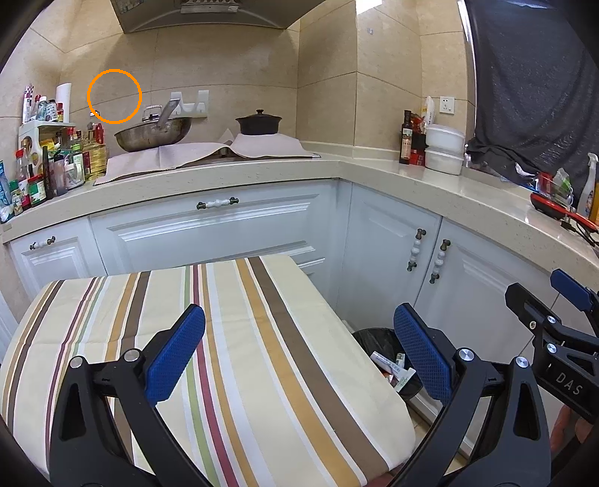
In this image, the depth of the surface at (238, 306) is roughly 41 cm.
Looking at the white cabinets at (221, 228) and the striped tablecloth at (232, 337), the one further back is the white cabinets.
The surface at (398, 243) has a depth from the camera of 61 cm.
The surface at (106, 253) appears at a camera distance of 50 cm.
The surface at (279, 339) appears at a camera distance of 34 cm.
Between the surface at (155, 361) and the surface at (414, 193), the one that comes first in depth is the surface at (155, 361).
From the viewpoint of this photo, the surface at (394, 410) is 23 cm away.
